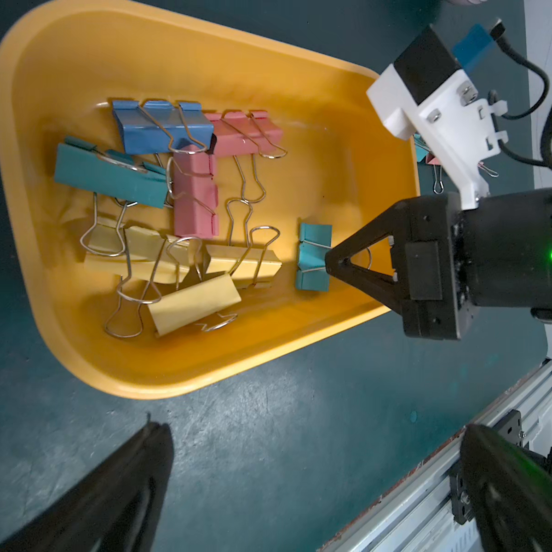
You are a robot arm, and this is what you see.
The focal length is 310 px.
Q1. For avoiding the yellow tray near column 84, row 52, which lateral direction is correct for the gripper?
A1. Right

Q2. Are the robot's fingers to the right of the clip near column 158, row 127?
A2. Yep

Q3. Moving forward 6 cm, would the gripper's fingertips go farther than the yellow tray near column 84, row 52?
A3. Nope

